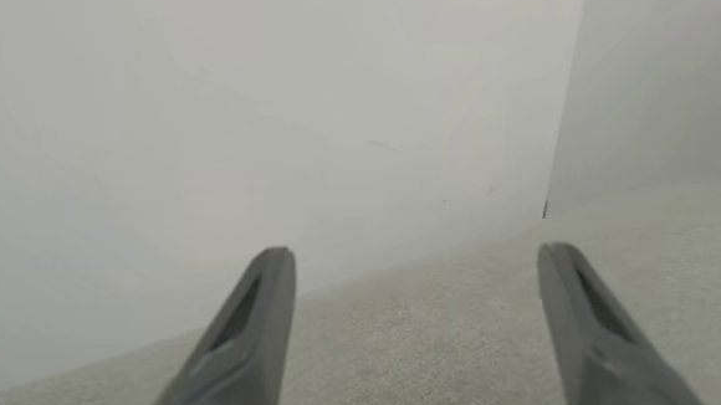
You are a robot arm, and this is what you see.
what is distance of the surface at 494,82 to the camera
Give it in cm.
55.5 centimetres.

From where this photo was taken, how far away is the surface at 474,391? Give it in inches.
8.8 inches.

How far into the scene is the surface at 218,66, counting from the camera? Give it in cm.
37.6 centimetres.

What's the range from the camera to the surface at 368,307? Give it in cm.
28.4 centimetres.

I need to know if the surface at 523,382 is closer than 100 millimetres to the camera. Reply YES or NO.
NO.

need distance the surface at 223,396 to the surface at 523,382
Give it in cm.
17.3 centimetres.

